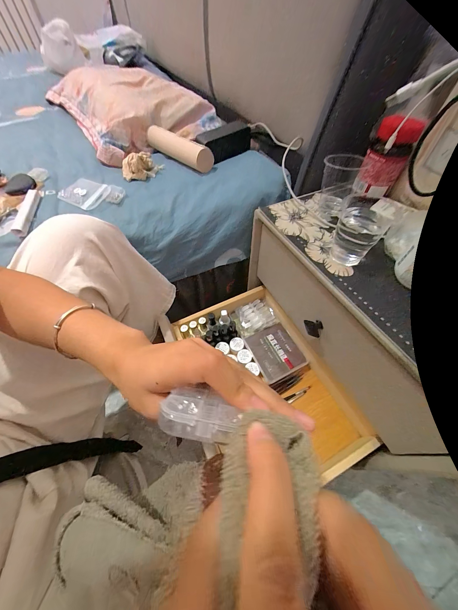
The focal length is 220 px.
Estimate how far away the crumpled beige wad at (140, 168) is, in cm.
48.0
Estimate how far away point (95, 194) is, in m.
0.43
